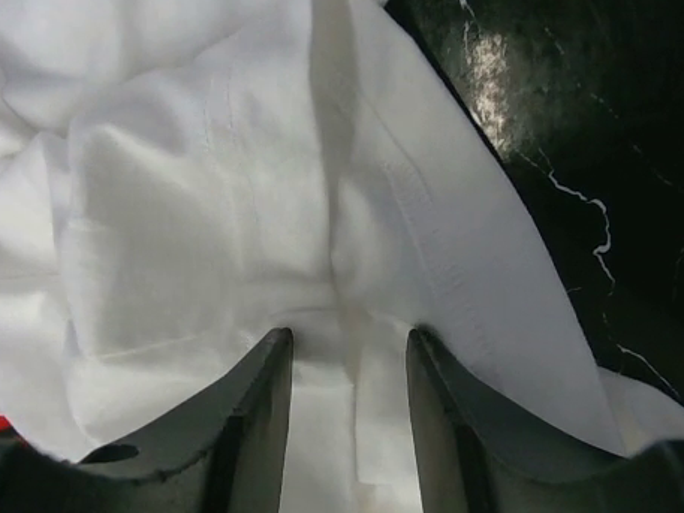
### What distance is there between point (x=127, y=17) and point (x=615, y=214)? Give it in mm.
about 141 mm

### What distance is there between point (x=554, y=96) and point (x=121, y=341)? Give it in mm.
about 116 mm

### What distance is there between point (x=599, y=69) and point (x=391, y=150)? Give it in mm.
about 45 mm

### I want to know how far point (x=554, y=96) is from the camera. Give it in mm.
about 113 mm

